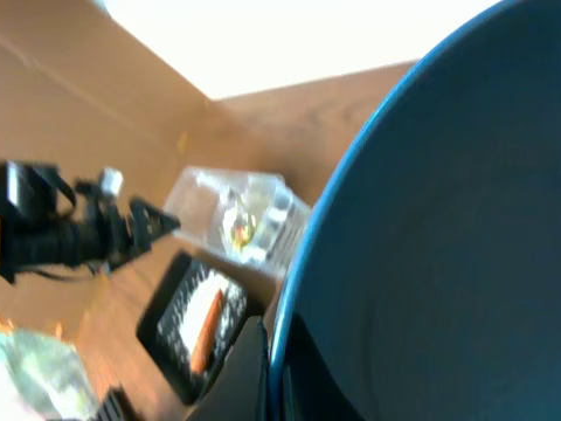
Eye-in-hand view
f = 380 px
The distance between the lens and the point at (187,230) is 33 inches.
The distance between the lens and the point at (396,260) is 5 inches.
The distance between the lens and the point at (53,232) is 17 inches.
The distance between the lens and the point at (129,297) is 35 inches.
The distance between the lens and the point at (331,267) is 4 inches.
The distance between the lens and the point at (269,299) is 22 inches.
